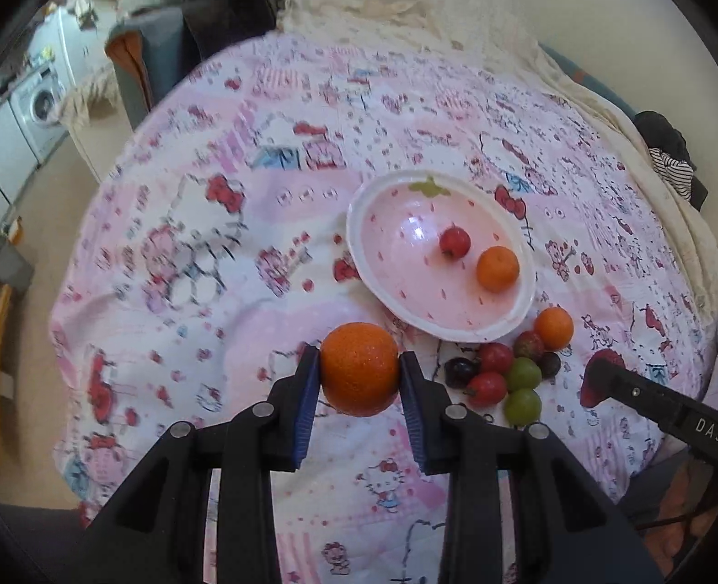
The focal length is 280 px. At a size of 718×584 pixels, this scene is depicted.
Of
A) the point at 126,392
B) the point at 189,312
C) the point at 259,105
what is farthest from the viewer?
the point at 259,105

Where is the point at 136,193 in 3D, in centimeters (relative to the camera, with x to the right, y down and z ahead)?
(-22.8, -9.9, 20.8)

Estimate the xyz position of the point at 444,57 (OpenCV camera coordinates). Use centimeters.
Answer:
(27.4, -74.3, 63.5)

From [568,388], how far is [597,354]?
0.376 ft

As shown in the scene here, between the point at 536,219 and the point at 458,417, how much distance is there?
0.321 metres

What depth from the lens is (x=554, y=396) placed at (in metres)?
0.203

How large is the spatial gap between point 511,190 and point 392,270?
0.640ft

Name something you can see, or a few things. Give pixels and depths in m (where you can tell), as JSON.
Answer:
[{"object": "large round orange", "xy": [359, 375], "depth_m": 0.107}, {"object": "small orange tangerine", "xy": [497, 268], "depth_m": 0.238}, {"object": "small red round fruit", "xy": [454, 241], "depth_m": 0.253}, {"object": "white washing machine", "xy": [39, 107]}, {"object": "pink-and-white cartoon-cat printed sheet", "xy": [220, 249], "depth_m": 0.222}]

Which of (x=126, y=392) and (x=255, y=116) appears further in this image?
(x=255, y=116)

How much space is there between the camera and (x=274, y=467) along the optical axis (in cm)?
6.5

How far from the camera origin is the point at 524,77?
0.693 m

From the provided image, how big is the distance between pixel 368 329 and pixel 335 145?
0.837 feet

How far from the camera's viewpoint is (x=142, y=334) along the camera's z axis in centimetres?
15.6

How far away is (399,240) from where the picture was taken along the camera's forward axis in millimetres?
271

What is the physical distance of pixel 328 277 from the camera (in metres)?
0.234

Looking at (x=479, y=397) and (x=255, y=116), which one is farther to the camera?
(x=255, y=116)

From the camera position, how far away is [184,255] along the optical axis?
0.206 m

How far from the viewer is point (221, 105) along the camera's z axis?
28.2 centimetres
